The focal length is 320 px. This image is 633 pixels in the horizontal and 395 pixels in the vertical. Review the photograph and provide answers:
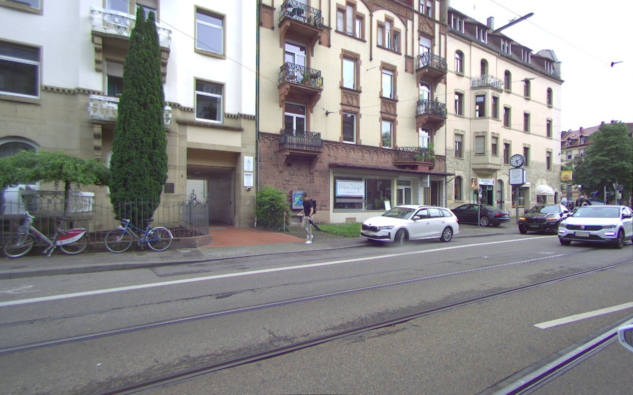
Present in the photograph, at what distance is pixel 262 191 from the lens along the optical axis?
16836 mm

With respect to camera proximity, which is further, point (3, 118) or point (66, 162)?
point (3, 118)

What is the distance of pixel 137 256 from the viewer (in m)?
8.28

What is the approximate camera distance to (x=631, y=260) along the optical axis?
830 cm

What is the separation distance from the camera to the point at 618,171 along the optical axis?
153 ft

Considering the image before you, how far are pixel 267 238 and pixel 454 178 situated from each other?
2722cm

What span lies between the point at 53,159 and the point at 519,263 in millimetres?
12725

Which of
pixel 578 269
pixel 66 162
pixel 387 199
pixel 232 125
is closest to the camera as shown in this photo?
pixel 578 269

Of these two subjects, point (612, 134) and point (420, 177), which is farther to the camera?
point (612, 134)

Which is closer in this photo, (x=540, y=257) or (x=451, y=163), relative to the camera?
(x=540, y=257)

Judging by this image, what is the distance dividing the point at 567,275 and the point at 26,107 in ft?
60.6

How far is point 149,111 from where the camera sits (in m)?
10.2

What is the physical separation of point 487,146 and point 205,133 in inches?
931

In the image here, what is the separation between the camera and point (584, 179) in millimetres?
49728

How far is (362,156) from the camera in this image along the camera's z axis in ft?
72.6

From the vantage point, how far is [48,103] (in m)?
13.2

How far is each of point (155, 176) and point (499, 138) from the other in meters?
31.4

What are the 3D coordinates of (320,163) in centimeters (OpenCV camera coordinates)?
(12, -221, 2029)

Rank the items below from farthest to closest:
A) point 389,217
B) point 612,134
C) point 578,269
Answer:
point 612,134
point 389,217
point 578,269

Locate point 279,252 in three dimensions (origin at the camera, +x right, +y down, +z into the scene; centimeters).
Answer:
(-115, 150, 959)

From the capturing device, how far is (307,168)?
64.6 feet

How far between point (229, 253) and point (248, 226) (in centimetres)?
735

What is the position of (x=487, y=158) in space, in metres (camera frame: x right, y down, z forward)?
(14.64, -3.44, 28.23)
